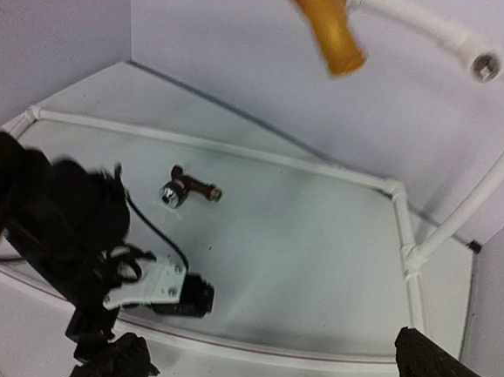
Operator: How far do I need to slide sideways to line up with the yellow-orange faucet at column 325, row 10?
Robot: right: 23 mm
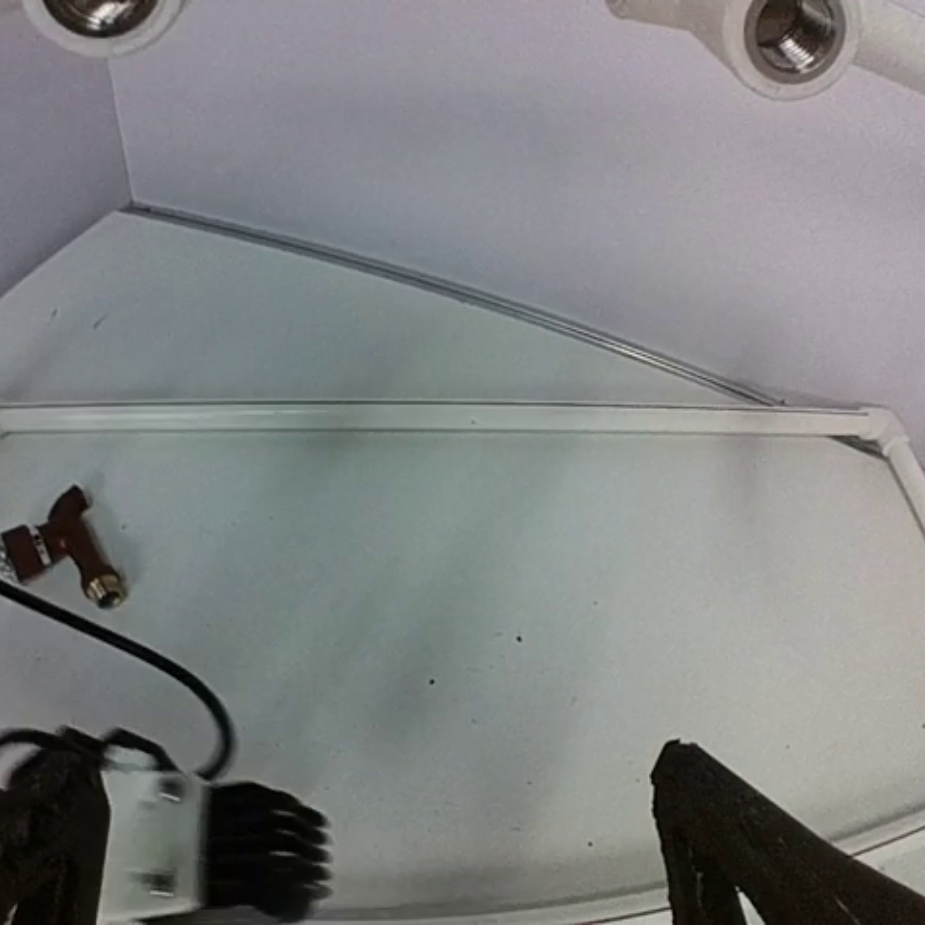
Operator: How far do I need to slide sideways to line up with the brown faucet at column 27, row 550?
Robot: left: 244 mm
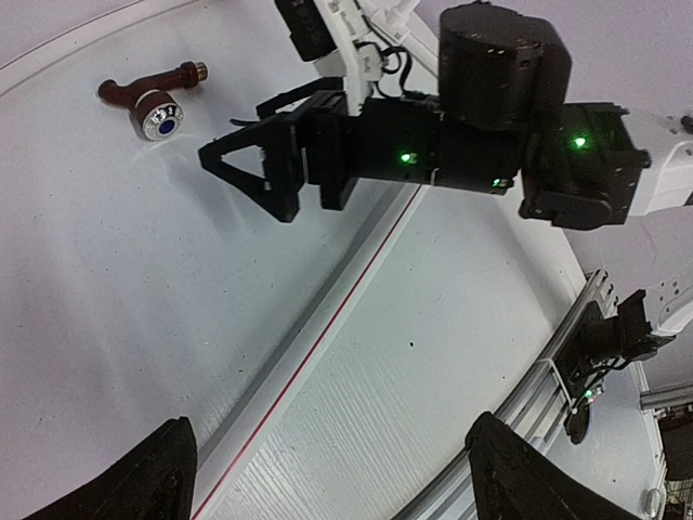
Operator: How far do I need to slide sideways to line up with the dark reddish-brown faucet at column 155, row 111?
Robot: left: 154 mm
